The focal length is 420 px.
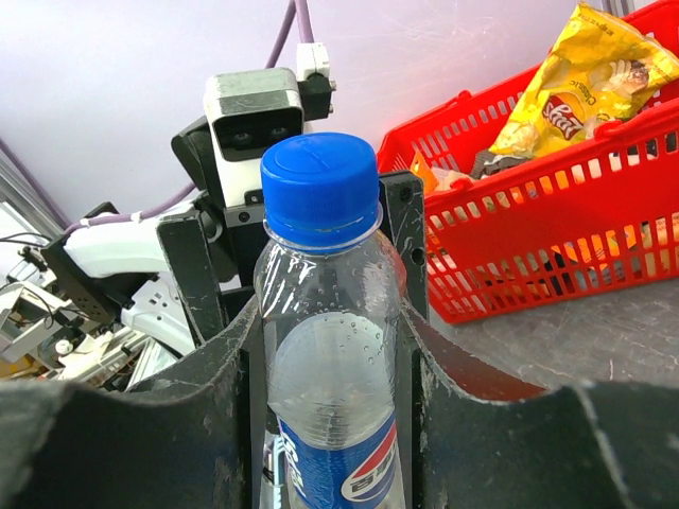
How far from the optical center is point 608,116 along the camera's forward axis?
612 mm

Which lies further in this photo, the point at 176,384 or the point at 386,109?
the point at 386,109

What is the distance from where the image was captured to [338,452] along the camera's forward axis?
0.473ft

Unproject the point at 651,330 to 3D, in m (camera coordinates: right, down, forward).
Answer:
(0.358, 0.085, 0.469)

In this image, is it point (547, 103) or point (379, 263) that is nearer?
point (379, 263)

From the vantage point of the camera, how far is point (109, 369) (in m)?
1.305

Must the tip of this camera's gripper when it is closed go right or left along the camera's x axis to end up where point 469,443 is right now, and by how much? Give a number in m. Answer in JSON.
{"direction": "right", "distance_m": 0.022}

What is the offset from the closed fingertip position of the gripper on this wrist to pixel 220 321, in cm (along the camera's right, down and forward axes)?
(-5.6, 1.5, 5.6)

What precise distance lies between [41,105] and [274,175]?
75.0 cm

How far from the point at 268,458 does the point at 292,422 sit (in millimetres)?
561

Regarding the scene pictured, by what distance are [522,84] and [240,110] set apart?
0.602m

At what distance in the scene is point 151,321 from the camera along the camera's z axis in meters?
0.506

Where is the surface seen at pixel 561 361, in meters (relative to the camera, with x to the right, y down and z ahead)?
(0.272, 0.127, 0.500)

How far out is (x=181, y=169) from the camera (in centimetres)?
72.6

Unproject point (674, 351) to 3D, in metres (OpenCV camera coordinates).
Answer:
(0.360, 0.102, 0.439)

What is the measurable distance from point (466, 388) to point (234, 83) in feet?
0.556

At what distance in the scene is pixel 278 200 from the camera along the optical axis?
10.5 centimetres

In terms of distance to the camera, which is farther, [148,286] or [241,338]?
[148,286]

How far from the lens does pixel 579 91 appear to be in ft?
2.012

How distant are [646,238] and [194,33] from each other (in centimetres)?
68.2

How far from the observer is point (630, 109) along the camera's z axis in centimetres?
60.5

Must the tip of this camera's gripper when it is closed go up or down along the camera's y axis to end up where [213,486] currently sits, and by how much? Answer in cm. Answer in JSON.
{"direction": "down", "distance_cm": 2.4}

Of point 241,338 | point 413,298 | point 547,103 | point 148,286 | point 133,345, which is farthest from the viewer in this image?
point 133,345

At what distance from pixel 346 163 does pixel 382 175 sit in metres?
0.127

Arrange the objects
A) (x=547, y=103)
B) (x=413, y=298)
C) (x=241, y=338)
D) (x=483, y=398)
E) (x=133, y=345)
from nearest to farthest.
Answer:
(x=483, y=398) → (x=241, y=338) → (x=413, y=298) → (x=547, y=103) → (x=133, y=345)

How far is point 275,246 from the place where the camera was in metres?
0.119

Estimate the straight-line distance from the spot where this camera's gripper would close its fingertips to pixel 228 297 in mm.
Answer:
96
